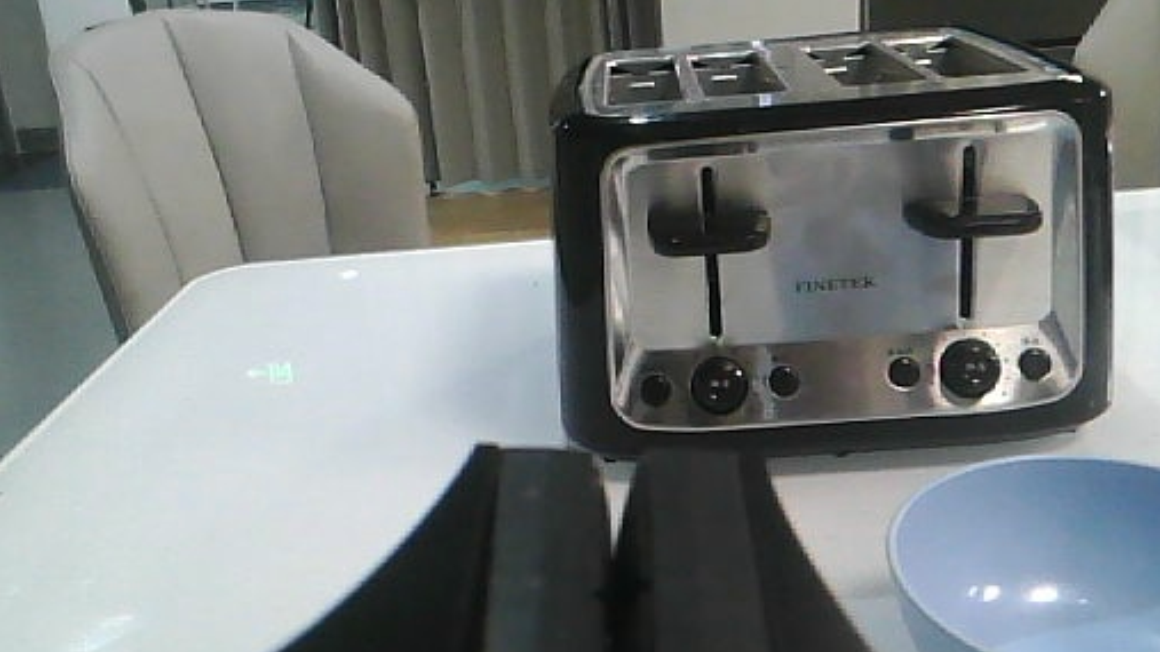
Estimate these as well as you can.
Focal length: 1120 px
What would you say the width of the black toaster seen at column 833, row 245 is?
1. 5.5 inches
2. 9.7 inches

2

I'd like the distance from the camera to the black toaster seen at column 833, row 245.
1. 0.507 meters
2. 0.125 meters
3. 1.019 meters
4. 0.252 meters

1

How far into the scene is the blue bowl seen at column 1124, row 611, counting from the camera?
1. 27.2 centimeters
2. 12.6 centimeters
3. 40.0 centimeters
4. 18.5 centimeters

3

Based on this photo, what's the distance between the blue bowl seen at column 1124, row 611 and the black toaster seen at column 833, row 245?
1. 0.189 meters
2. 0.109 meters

1

